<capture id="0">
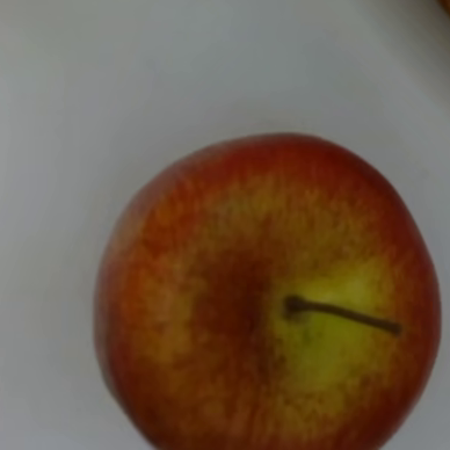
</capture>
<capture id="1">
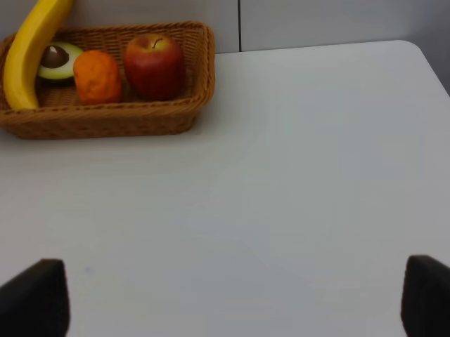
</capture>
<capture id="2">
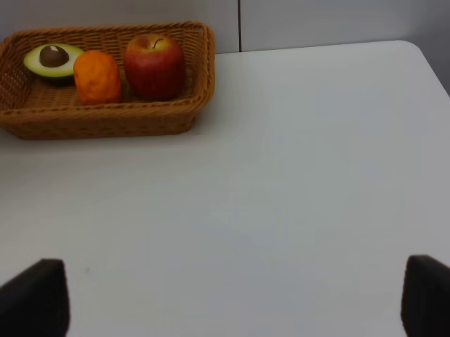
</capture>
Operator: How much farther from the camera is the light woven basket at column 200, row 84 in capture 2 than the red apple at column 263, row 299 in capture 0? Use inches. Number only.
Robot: 15.7
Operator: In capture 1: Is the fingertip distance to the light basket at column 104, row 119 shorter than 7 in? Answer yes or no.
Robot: No
